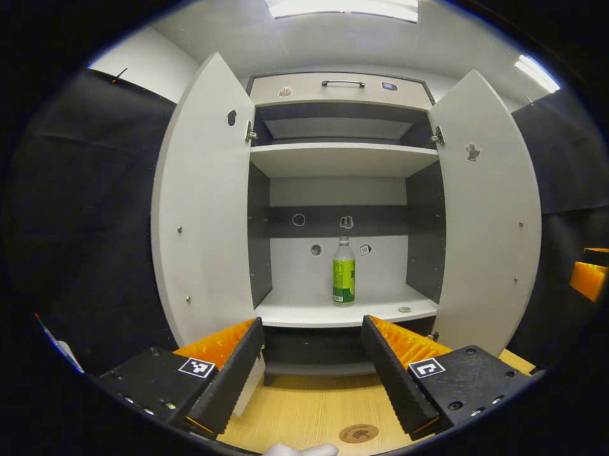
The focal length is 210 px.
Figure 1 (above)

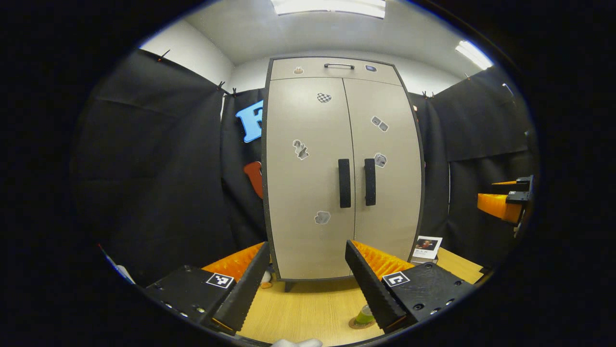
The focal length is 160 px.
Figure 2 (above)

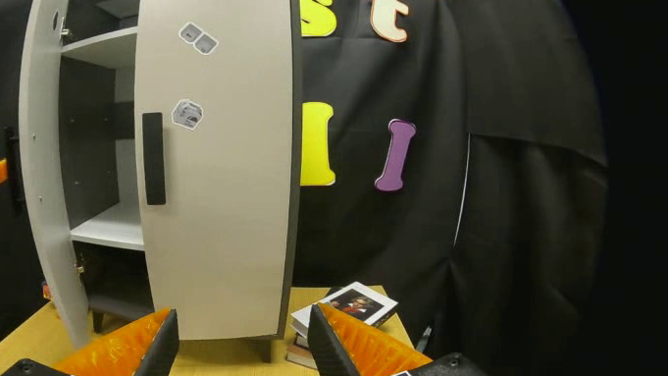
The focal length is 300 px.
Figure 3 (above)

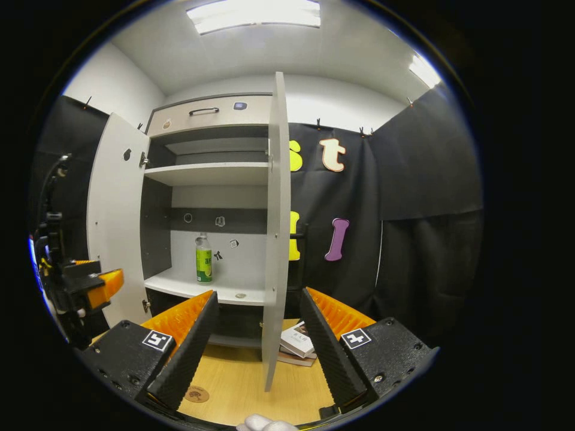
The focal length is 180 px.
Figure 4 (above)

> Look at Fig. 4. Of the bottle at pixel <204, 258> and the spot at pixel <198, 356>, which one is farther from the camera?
the bottle at pixel <204, 258>
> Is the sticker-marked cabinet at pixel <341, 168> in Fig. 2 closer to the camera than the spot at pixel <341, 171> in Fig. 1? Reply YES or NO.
YES
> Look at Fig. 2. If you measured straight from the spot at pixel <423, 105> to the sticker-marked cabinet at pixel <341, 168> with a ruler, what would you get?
about 1184 mm
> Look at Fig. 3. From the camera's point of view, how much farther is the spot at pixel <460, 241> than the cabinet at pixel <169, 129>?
about 814 mm
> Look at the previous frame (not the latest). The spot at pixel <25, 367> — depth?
about 33 mm
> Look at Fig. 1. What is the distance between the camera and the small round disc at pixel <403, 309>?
about 446 mm
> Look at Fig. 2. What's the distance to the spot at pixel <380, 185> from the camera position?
about 423 mm
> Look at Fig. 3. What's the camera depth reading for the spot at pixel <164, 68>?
about 392 mm
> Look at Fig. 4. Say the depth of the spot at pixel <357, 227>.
about 1153 mm
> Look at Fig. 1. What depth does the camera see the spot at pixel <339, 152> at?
about 449 mm
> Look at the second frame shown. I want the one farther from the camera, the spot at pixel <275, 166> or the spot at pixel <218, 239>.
the spot at pixel <218, 239>
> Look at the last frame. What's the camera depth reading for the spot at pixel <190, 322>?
about 81 mm
